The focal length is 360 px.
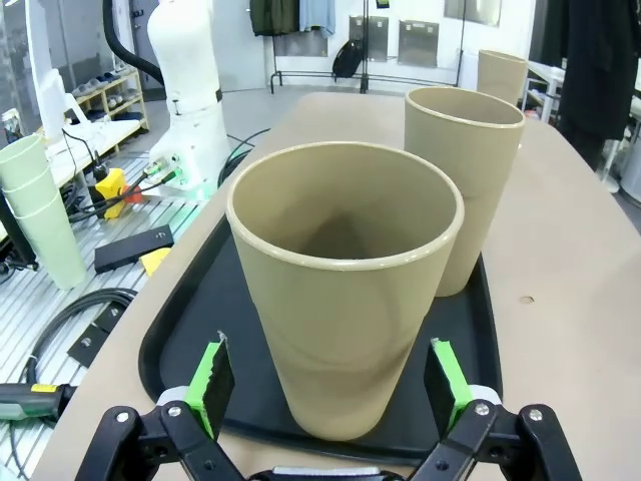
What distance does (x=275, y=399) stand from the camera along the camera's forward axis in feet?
0.76

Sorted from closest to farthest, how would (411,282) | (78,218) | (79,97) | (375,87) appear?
1. (411,282)
2. (78,218)
3. (79,97)
4. (375,87)

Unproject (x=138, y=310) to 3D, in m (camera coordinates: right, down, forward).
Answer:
(-0.164, 0.050, 0.292)

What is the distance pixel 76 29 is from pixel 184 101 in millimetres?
3244

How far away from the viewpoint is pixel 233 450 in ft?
0.67

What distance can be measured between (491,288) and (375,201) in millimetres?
197

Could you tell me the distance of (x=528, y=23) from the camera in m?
2.87

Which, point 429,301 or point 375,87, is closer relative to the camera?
point 429,301

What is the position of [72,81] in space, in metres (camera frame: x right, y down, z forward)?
(-2.343, -1.601, 2.547)

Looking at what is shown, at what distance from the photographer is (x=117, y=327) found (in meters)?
0.28

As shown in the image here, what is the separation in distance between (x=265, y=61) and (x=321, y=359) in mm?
4178

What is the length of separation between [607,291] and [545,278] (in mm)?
80

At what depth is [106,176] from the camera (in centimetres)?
63.4

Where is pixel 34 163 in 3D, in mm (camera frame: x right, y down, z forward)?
(-399, -123, 378)

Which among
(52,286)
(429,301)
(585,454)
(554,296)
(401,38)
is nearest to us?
(429,301)

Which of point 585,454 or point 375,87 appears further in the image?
point 375,87

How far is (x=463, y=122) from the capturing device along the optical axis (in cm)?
19.1

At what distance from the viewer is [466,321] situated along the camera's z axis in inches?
10.98

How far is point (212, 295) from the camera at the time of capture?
304 mm

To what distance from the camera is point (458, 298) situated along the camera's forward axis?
0.30 m

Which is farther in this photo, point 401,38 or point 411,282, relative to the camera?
point 401,38

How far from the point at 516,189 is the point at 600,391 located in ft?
1.01

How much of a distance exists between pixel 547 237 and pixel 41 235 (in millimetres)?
683
